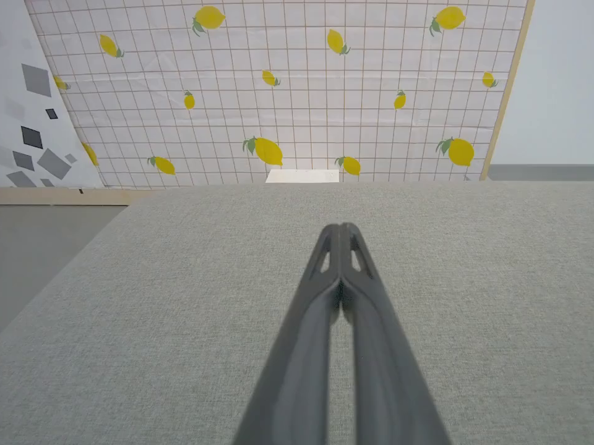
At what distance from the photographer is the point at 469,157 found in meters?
0.860

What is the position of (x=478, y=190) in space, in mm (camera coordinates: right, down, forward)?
(249, -45, 386)

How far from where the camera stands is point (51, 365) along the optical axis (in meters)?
0.240

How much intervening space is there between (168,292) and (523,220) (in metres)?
0.378

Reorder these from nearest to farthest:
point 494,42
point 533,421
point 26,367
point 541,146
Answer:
point 533,421, point 26,367, point 494,42, point 541,146

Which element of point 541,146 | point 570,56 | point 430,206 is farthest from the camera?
point 541,146

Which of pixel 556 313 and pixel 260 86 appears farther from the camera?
pixel 260 86

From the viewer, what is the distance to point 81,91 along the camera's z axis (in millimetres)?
883

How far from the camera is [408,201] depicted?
1.210 feet

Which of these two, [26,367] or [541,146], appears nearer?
[26,367]

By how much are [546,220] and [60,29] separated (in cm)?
113.2

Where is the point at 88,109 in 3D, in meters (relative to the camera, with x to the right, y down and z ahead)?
(-0.611, -0.333, 0.915)

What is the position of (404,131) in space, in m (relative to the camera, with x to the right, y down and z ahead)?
(0.315, -0.268, 0.841)

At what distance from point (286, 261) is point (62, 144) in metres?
1.056

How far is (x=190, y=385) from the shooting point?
0.212m

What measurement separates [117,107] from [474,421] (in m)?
1.064

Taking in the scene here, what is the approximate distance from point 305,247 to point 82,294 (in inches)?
8.49

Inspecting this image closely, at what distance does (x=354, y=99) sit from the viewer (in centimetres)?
80.9

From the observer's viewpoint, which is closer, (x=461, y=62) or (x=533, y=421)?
(x=533, y=421)

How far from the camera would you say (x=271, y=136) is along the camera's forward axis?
2.952 feet

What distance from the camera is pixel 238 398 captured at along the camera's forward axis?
0.200 metres

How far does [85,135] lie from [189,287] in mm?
939

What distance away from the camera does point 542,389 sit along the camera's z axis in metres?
0.175
